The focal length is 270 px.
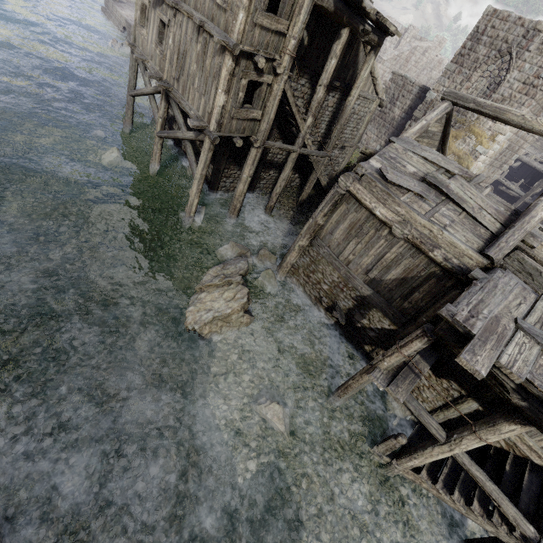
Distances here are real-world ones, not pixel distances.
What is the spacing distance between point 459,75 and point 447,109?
11.7 m

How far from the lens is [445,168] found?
28.3 feet

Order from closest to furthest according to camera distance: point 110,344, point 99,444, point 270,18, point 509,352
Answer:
point 509,352 < point 99,444 < point 110,344 < point 270,18

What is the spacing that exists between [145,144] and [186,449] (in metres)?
17.1

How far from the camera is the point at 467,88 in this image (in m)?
17.7

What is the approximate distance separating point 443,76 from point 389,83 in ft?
16.8

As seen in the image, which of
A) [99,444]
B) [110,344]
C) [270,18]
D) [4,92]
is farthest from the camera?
[4,92]

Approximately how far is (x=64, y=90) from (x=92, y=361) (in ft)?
66.4

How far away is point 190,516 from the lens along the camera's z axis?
6.15 metres

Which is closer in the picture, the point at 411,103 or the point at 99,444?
the point at 99,444

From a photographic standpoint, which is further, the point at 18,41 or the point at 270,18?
the point at 18,41

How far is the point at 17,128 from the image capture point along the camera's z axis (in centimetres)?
1384

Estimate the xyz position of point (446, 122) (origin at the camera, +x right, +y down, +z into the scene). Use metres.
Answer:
(7.21, -6.13, 11.18)

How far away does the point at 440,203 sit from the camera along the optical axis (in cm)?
816

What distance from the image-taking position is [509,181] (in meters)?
27.1

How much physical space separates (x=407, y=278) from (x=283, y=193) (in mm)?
10916

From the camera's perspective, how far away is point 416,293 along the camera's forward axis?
856cm

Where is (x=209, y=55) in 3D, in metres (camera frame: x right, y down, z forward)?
(-2.20, -7.61, 9.57)

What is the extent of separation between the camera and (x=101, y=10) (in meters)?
35.1

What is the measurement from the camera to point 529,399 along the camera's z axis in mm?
5281

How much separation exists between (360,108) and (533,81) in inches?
367

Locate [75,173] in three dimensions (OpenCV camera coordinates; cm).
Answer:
(-943, -472, 1309)

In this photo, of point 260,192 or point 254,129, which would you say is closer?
point 254,129
